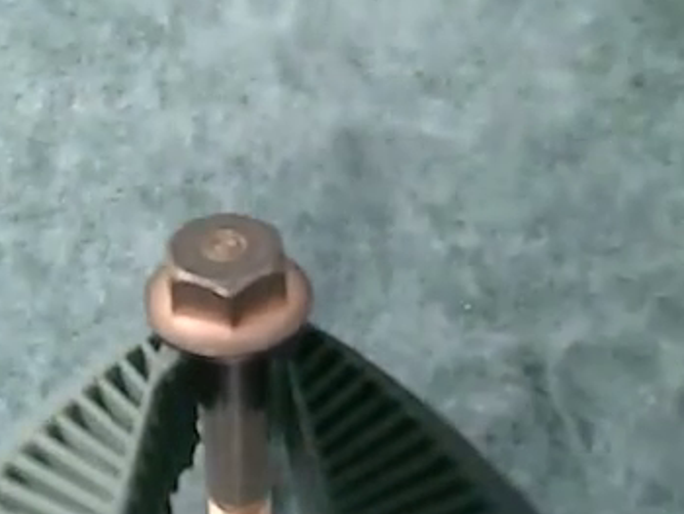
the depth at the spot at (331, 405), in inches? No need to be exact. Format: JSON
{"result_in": 4}
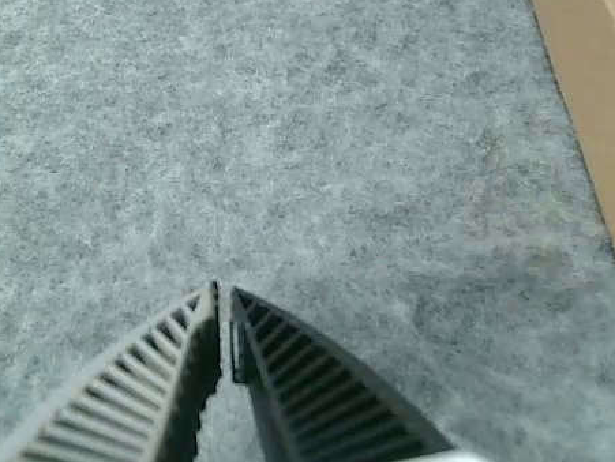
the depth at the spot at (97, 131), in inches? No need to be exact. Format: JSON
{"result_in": 9}
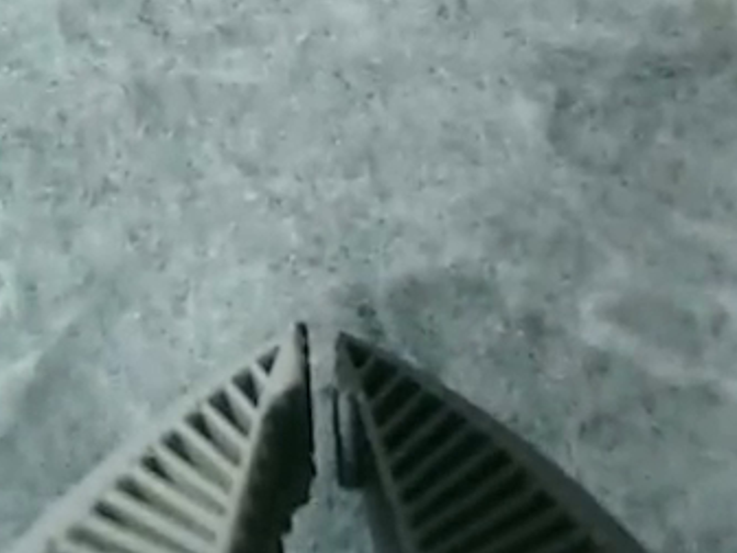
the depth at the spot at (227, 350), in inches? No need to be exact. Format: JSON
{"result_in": 6}
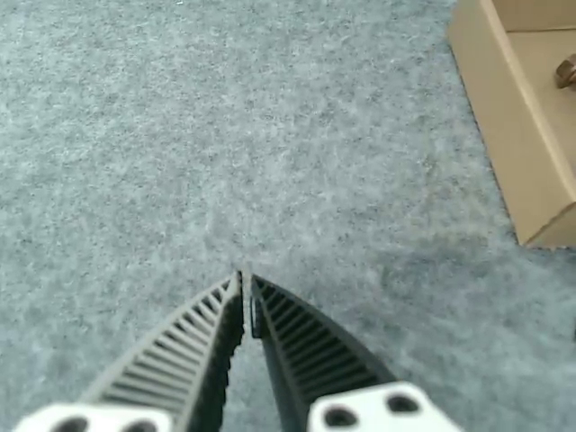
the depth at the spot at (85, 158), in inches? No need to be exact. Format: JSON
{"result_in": 7}
